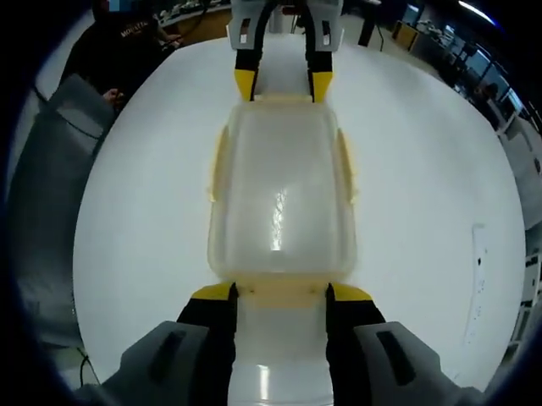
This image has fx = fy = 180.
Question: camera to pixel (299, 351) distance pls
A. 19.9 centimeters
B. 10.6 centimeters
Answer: B

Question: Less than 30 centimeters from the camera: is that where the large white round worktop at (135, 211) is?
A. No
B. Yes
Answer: B

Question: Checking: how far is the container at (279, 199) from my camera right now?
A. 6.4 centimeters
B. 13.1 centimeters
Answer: B

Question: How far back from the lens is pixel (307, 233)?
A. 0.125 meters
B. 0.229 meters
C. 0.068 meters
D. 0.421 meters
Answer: A

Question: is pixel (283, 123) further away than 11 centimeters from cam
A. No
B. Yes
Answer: B

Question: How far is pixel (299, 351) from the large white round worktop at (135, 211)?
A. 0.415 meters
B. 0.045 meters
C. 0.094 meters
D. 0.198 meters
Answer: D

